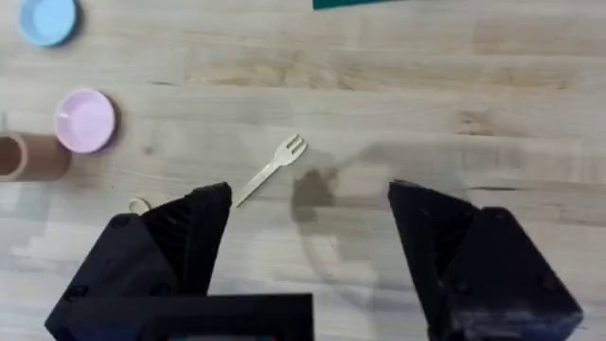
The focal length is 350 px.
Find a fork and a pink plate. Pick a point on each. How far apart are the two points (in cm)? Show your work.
Fork: pixel (294, 146), depth ≈ 40.3 cm
Pink plate: pixel (85, 115), depth ≈ 43.1 cm
Gap across the image ≈ 26.4 cm
Depth gap = 43.1 - 40.3 = 2.8 cm
Straight-line distance = sqrt(gap across the image^2 + depth gap^2) = sqrt(26.4^2 + 2.8^2) = 26.5 cm
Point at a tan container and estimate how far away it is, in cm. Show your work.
Location: (34, 156)
Opposite edges: (35, 134), (35, 180)
Apparent span = 180 - 134 = 46 px
Physical span ≈ 5.4 cm
Distance from the camera = focal length * physical span / apparent span = 350 * 5.4 / 46 = 41.1 cm
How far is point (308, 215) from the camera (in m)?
0.402
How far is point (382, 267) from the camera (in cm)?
39.1
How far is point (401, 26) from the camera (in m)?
0.398
